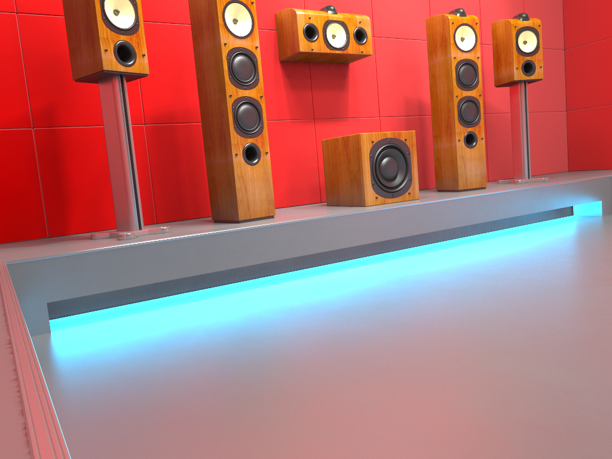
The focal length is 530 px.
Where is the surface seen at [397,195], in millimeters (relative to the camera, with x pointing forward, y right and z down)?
(2713, 466, -176)

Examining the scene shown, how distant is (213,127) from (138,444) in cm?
166

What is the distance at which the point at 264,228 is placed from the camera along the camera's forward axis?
213 centimetres

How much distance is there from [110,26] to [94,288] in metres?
0.99

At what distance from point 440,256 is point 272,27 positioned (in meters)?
1.58

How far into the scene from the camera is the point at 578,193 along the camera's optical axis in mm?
3226

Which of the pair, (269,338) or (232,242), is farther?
(232,242)

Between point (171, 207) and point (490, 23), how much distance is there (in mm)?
2739

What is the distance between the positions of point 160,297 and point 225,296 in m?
0.29

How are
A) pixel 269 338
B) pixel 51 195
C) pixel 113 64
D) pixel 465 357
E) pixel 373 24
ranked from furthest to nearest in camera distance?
1. pixel 373 24
2. pixel 51 195
3. pixel 113 64
4. pixel 269 338
5. pixel 465 357

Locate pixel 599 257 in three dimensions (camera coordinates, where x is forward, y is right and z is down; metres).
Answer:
(2.16, 1.19, 0.11)

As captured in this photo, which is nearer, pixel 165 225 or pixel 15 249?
pixel 15 249

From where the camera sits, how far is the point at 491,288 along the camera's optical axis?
5.94ft

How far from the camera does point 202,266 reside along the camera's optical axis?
6.58 ft

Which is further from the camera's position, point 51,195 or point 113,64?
point 51,195

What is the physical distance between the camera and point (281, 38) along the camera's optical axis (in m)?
2.96

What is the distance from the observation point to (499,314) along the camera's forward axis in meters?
1.51

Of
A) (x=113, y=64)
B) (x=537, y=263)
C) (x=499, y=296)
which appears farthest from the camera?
(x=537, y=263)

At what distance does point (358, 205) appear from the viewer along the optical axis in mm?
2664

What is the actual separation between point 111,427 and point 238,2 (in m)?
1.85

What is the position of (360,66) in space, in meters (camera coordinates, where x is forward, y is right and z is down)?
(3.31, 0.34, -1.02)

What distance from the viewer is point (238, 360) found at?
1321mm

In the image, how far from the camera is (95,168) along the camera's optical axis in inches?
99.6
